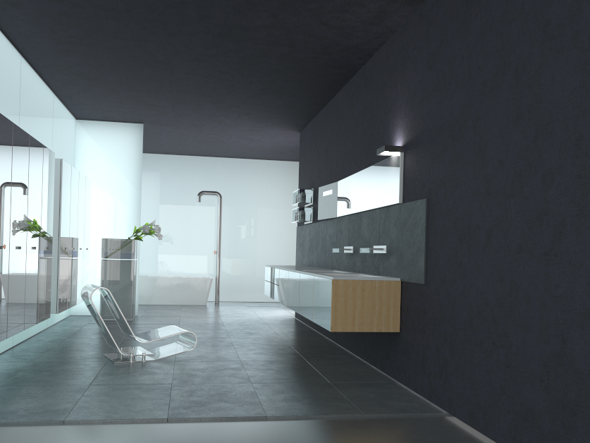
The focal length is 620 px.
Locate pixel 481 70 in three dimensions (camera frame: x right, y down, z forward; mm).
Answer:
(1439, -1161, 4872)

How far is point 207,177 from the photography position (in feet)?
53.7

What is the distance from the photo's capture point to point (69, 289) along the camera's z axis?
9.72m

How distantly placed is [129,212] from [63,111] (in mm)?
2268

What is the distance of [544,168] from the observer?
3923 millimetres

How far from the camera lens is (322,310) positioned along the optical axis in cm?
670

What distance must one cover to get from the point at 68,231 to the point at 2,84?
2.70 meters

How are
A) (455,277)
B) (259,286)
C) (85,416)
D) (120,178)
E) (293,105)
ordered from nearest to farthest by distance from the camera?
(85,416) < (455,277) < (293,105) < (120,178) < (259,286)

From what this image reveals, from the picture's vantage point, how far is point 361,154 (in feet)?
26.9

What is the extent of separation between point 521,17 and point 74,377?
17.0ft

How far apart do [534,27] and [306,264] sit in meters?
7.81

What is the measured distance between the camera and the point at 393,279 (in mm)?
6419

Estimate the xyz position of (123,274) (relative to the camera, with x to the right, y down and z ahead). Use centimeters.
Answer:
(-313, 98, 1143)

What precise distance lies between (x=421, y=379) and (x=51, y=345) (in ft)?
16.7

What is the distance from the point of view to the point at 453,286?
17.0ft

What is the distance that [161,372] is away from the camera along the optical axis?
6.62 metres

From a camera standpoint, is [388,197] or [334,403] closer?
[334,403]

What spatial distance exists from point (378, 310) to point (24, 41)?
5.32 meters

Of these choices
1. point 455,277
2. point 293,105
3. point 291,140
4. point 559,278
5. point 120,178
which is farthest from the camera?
point 291,140

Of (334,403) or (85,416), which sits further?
(334,403)

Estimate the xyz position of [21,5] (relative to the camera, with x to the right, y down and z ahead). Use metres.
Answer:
(-2.81, -2.22, 6.59)

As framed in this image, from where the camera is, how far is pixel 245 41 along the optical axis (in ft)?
24.5

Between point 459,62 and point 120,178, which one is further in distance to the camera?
point 120,178
